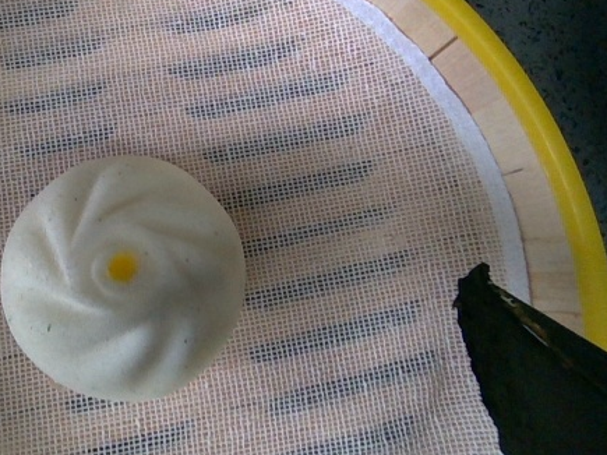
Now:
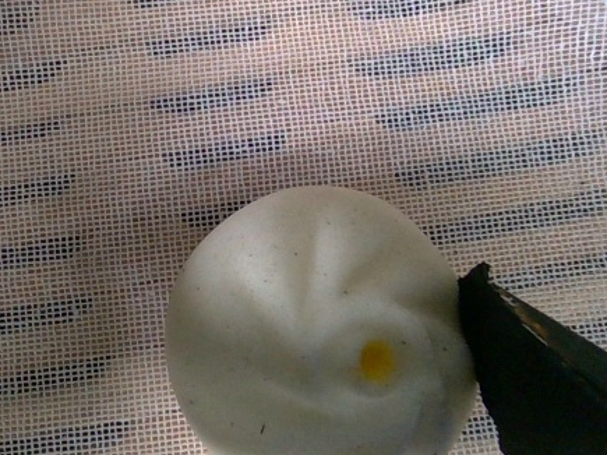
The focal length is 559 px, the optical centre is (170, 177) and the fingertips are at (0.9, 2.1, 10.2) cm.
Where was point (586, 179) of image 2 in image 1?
[355, 147]
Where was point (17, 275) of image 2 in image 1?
out of view
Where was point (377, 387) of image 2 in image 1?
[121, 285]
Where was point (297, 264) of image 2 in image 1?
[75, 206]
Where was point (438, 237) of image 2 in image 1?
[239, 201]
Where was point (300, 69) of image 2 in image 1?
[124, 71]
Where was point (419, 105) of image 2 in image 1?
[220, 94]
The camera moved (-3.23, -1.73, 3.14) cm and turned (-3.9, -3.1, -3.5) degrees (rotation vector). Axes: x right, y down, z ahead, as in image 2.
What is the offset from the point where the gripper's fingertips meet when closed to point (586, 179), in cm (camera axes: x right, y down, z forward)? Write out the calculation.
In image 1: (355, 147)
Lens distortion: small
Corrected for the turn = (355, 147) rotated by (3.9, 3.1, 3.5) degrees = (393, 120)
Parallax in x = 393 - 586 = -193 px
Pixels from centre = 393 - 170 = 223 px
Depth = (focal length * move right - pixels from centre * move ahead) / parallax = (559 * (-3.23) - 223 * 3.14) / (-193) = (-1805.57 - 700.22) / (-193) = -2505.79 / (-193) = 13.0 cm
Right of the camera = (x - centre x) * depth / focal length = (586 - 170) * 13.0 / 559 = 9.7 cm
Down from the camera = (y - centre y) * depth / focal length = (179 - 177) * 13.0 / 559 = 0.0 cm
From the fingertips = (right, down, depth) - fingertips = (9.7, 0.0, 13.0) - (0.9, 2.1, 10.2) = (8.8, -2.1, 2.8) cm
Between the fingers? no
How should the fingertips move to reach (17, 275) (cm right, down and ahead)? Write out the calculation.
In image 1: out of view, so can't triangulate
Depth by eye: about 12.0 cm
Right of the camera = (x - centre x) * depth / focal length = (17 - 170) * 12.0 / 559 = -3.3 cm
Down from the camera = (y - centre y) * depth / focal length = (275 - 177) * 12.0 / 559 = 2.1 cm
From the fingertips = (right, down, depth) - fingertips = (-3.3, 2.1, 12.0) - (0.9, 2.1, 10.2) = (-4.2, 0.0, 1.8) cm
Between the fingers? no
